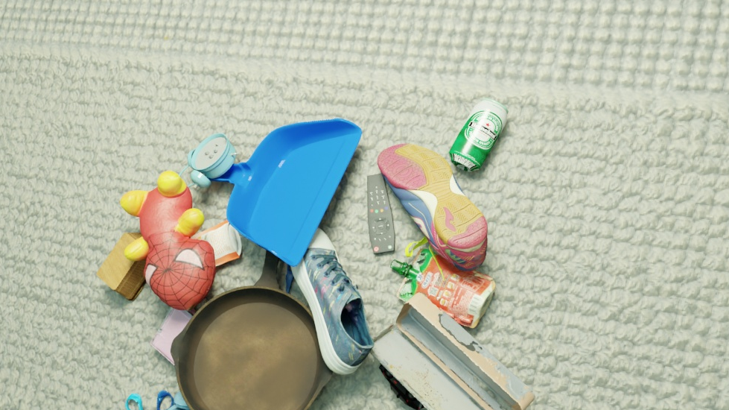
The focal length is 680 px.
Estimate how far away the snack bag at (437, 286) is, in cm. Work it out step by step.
Edge pixels: (392, 262), (487, 308)
Actual size ≈ 15.5 cm
Size in pixels = √((487 − 392)² + (308 − 262)²) = 106 px
Depth = focal length × actual size ÷ size in pixels = 680 × 15.5 ÷ 106 = 99.4 cm
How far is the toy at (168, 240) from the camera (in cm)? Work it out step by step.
Edge pixels: (131, 190), (196, 306)
Actual size ≈ 21.0 cm
Size in pixels = √((196 − 131)² + (306 − 190)²) = 133 px
Depth = focal length × actual size ÷ size in pixels = 680 × 21.0 ÷ 133 = 107.4 cm
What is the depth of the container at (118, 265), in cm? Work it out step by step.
Edge pixels: (140, 233), (105, 284)
Actual size ≈ 10.4 cm
Size in pixels = √((140 − 105)² + (284 − 233)²) = 62 px
Depth = focal length × actual size ÷ size in pixels = 680 × 10.4 ÷ 62 = 114.1 cm
